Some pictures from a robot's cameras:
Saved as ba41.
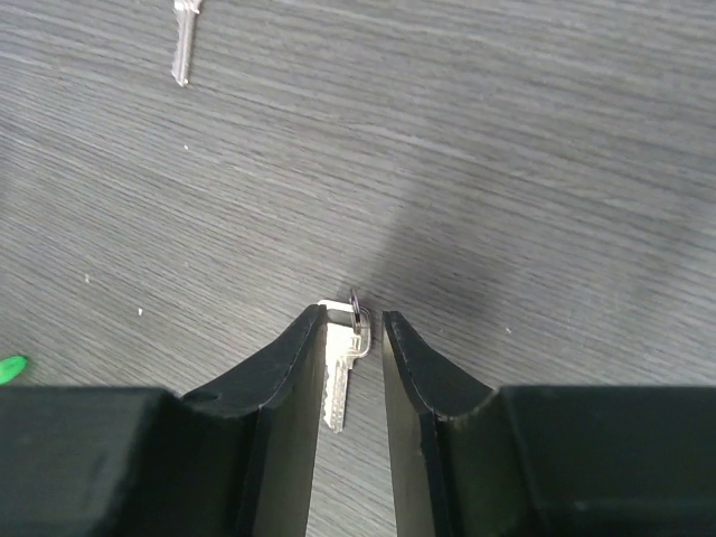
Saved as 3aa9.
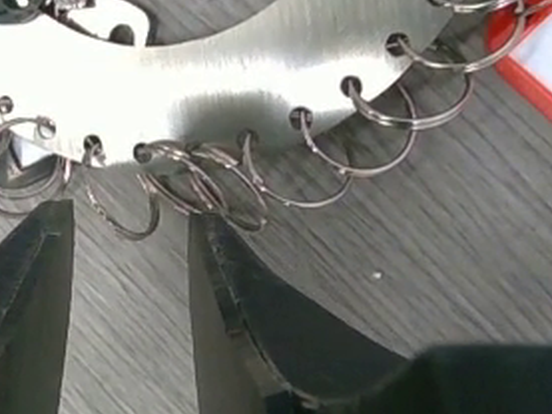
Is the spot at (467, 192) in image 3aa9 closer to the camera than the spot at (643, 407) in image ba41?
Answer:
no
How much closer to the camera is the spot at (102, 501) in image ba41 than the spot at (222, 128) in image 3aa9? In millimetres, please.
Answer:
129
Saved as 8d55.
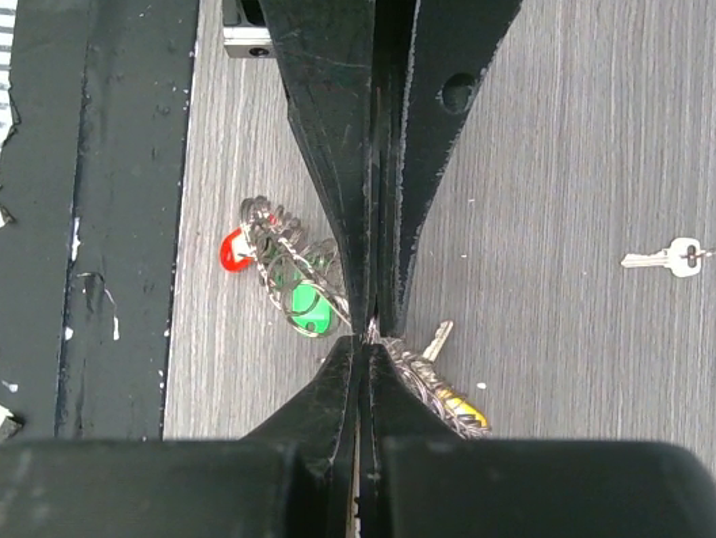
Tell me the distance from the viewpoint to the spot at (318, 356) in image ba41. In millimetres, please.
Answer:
131
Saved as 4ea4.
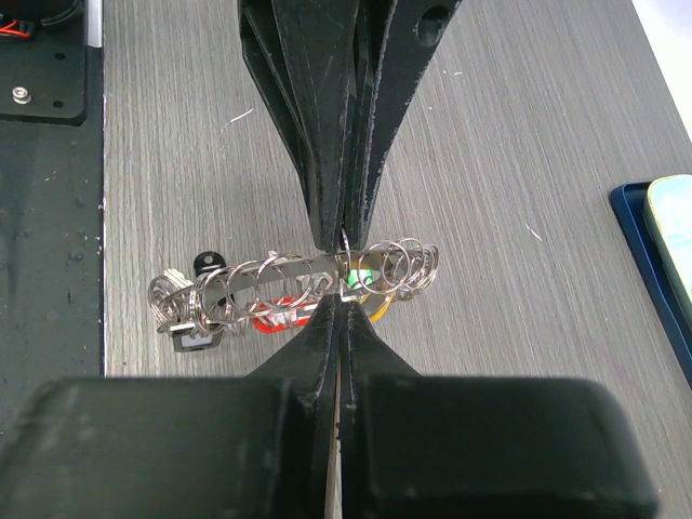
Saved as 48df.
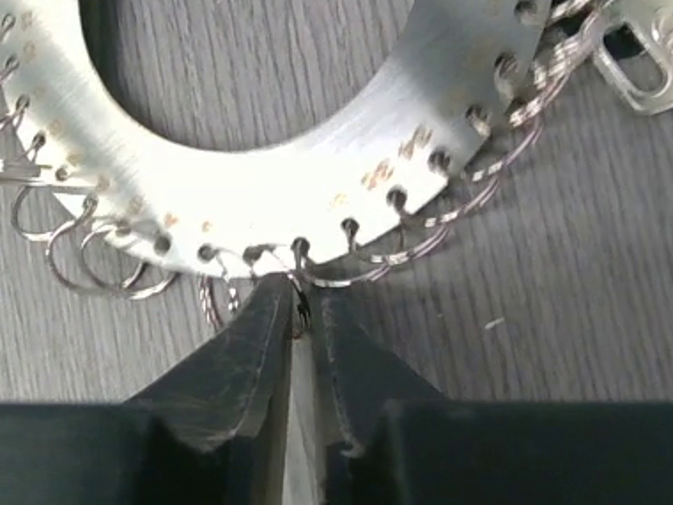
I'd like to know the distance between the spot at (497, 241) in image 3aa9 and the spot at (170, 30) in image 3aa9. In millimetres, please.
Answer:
78
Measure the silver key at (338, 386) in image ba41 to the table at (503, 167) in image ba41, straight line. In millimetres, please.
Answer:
100
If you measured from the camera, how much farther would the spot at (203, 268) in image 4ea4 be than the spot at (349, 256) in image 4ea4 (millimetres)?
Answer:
139
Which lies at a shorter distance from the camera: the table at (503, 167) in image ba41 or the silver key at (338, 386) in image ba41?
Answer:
table
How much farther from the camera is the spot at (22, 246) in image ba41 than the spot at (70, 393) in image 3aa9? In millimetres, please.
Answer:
30
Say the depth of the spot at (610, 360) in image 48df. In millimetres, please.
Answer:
134
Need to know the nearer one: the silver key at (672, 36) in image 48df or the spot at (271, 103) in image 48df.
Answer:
silver key at (672, 36) in image 48df
